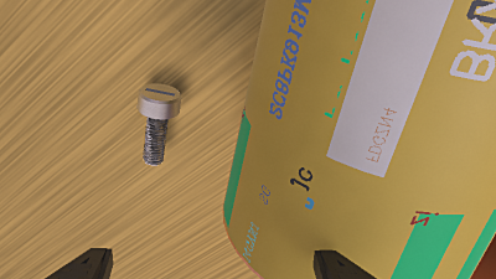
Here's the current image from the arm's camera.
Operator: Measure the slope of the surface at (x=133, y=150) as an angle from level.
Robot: 0°
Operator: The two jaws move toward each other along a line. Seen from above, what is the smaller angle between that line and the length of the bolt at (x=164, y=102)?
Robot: 82°
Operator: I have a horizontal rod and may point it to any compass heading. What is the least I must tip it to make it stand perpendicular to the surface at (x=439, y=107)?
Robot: 89°
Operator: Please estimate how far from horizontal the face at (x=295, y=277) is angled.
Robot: 25°
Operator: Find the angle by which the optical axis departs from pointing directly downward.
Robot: 30°
